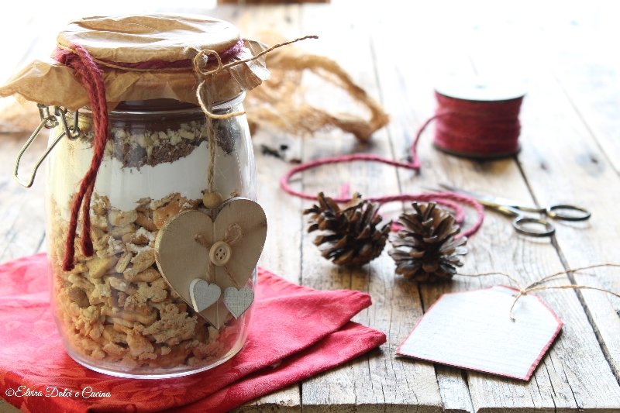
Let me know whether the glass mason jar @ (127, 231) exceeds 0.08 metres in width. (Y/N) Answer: Y
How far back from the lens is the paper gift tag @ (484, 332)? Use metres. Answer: 0.571 metres
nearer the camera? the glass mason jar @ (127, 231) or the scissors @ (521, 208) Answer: the glass mason jar
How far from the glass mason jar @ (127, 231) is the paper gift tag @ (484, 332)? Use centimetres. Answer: 20.2 centimetres
